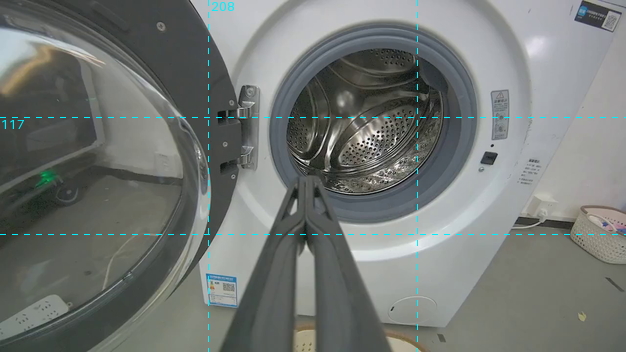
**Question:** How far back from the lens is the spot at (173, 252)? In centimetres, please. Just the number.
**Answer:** 31.9

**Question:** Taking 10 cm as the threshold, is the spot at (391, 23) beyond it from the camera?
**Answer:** yes

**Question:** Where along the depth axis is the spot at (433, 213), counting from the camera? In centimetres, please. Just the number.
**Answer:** 44.9

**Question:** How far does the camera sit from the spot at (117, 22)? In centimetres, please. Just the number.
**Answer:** 19.0

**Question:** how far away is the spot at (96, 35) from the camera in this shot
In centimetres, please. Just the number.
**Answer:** 18.3

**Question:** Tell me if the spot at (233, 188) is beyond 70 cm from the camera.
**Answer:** no

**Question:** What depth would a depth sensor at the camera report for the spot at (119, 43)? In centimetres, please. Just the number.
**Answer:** 19.6

